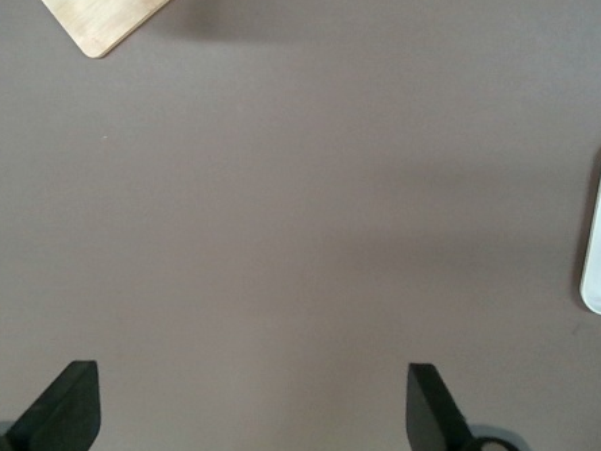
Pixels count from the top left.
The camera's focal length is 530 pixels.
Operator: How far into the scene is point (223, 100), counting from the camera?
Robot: 0.601 m
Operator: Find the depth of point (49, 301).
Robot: 0.659 m
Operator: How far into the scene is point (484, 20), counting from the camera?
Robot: 0.581 m
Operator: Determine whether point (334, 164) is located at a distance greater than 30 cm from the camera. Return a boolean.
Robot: true
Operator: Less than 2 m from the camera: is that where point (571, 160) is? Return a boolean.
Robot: true
